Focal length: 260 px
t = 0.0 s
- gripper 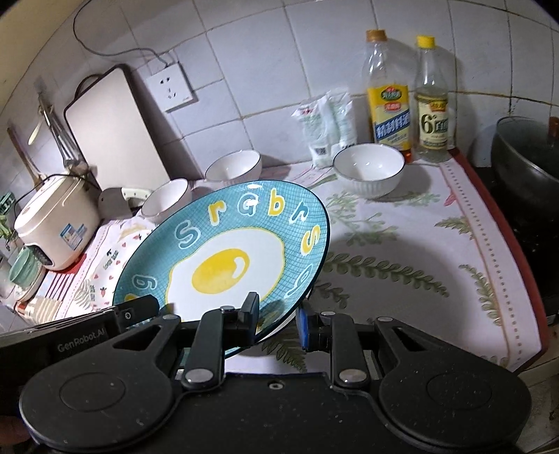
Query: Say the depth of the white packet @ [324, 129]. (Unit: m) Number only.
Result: 0.449
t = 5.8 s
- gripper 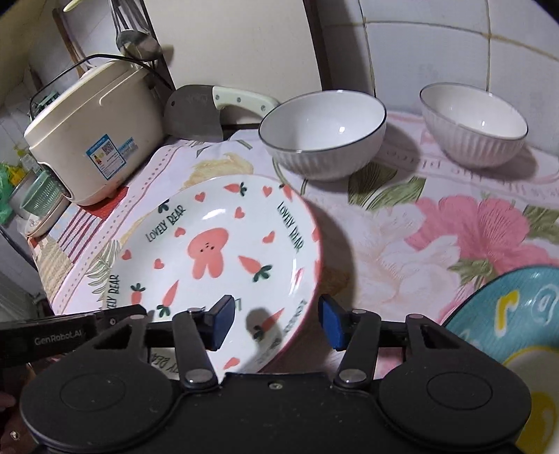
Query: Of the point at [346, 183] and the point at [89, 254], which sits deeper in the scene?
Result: point at [89, 254]
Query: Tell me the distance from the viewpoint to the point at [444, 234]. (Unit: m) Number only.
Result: 0.173
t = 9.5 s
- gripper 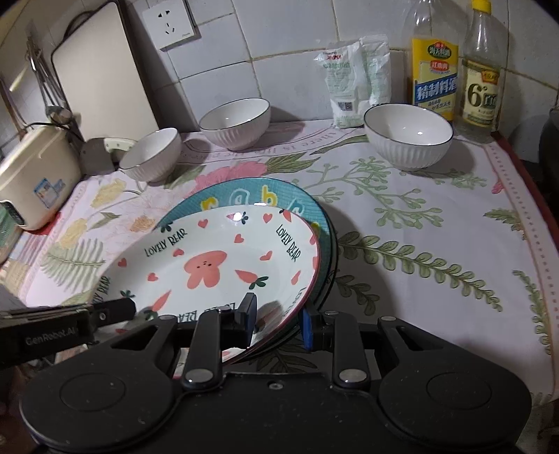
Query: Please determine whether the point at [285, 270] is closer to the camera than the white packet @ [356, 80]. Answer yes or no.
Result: yes
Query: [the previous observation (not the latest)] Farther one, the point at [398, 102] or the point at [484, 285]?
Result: point at [398, 102]
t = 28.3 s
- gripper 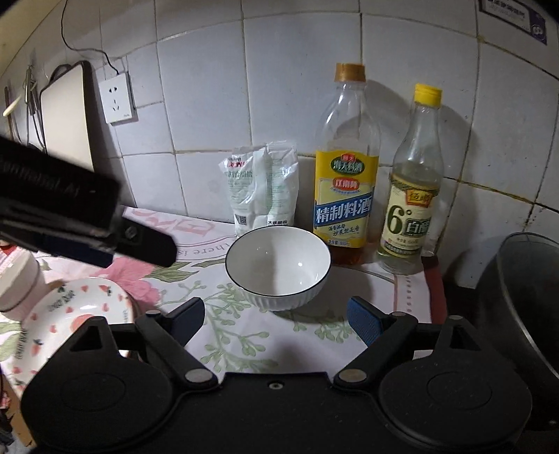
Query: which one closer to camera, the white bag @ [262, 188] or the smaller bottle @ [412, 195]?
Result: smaller bottle
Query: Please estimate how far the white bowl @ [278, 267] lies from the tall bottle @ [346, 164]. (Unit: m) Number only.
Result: 0.156
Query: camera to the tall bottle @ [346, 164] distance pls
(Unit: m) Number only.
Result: 0.274
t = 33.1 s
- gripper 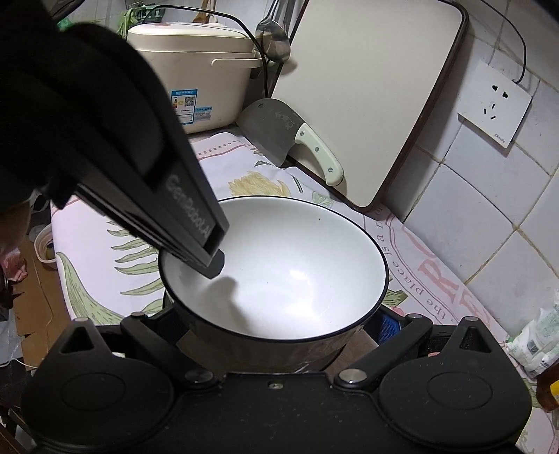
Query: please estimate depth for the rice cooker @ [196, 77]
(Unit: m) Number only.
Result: 0.345
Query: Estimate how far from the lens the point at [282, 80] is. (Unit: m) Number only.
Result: 0.405
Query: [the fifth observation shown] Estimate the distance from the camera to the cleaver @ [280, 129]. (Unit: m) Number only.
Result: 0.418
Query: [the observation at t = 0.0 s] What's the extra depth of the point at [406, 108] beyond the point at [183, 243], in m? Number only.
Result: 0.126
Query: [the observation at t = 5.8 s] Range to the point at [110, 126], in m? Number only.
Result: 0.327
